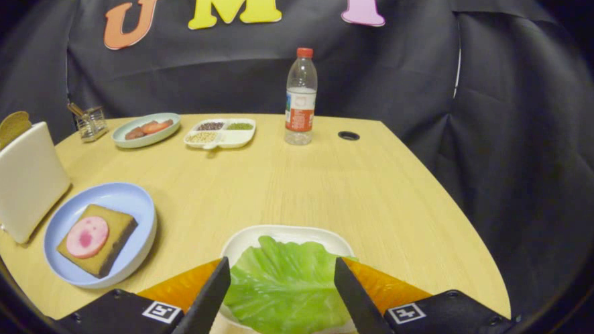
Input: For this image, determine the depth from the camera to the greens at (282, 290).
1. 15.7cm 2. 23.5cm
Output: 1
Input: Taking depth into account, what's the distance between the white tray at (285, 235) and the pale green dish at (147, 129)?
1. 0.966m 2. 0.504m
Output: 2
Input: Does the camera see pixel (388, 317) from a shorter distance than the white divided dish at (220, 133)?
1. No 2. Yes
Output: 2
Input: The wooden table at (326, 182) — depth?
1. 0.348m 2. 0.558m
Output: 1
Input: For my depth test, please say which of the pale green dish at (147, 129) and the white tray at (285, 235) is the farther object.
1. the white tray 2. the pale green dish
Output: 2
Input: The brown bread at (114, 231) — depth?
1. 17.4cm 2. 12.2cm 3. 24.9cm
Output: 1
